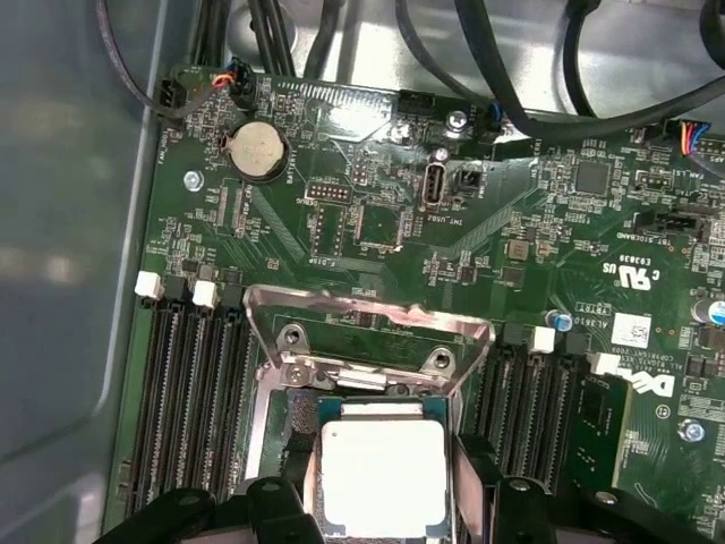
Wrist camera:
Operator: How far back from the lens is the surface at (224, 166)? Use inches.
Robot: I'd estimate 6.8 inches.
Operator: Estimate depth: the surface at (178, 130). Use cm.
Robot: The surface at (178, 130) sits about 17.2 centimeters away.
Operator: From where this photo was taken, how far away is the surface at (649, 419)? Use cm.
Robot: Approximately 16.5 centimeters.
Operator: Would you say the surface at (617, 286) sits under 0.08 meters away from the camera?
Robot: no
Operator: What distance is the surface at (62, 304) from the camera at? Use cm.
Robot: Roughly 13.9 centimeters from the viewpoint.
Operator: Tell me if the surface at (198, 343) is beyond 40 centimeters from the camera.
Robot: no
